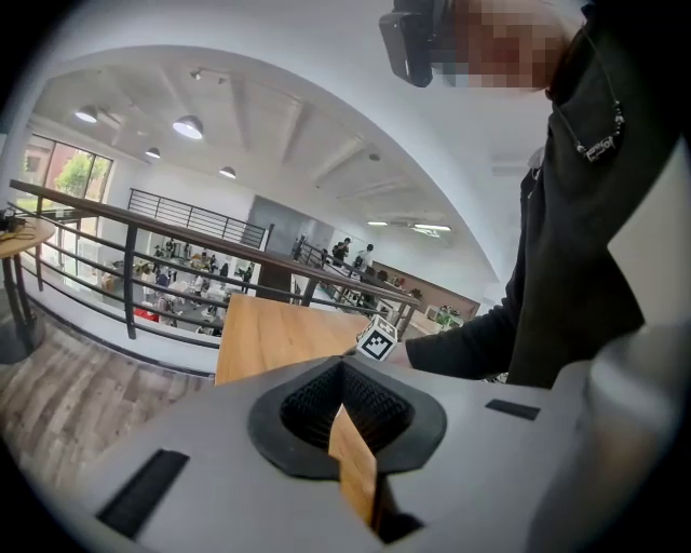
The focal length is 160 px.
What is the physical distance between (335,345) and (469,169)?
97.55 inches

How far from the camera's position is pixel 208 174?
3.80 m

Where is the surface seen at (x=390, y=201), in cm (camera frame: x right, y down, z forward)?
(123.4, -207.6, 412.1)

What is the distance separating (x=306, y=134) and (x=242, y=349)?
4.26m

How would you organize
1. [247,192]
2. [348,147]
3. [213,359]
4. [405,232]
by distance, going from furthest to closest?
[405,232], [247,192], [348,147], [213,359]

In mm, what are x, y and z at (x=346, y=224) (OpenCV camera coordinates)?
(45, -2148, 6355)

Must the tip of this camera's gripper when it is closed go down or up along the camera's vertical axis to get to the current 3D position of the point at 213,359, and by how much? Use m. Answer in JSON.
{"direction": "down", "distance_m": 0.573}

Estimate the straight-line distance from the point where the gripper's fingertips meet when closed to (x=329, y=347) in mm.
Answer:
836

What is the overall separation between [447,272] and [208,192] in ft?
25.55

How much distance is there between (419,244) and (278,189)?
5158 millimetres

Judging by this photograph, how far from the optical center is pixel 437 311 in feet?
14.04

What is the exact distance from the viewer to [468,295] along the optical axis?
3719mm

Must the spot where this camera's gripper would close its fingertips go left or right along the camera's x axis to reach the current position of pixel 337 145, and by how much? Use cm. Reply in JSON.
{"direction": "left", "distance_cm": 17.0}

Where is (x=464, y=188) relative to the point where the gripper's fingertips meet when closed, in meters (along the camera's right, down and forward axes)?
(1.455, -1.144, 1.475)

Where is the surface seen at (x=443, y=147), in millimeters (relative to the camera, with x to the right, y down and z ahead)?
(1012, -1344, 1267)

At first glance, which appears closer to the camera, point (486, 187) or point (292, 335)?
point (292, 335)

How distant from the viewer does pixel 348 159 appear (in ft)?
10.41

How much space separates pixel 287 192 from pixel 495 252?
6.04 m

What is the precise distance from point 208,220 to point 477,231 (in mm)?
6820

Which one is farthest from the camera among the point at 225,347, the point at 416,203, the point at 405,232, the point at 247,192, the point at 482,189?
the point at 405,232

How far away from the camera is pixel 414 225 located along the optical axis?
4.26m

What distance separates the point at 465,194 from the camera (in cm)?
162.4

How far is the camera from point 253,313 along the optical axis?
0.79 meters

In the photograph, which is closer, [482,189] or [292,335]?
[292,335]

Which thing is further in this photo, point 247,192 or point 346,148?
point 247,192

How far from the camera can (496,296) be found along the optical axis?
310.9 centimetres

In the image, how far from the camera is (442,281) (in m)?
4.41
